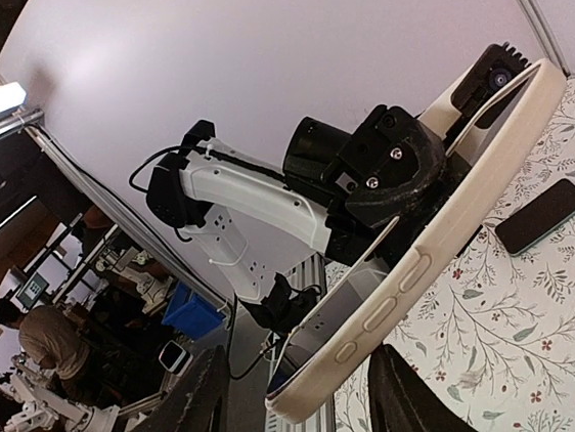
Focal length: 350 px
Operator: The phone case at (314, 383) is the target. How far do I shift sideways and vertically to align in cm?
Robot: Shift 0.5 cm right and 0.2 cm down.
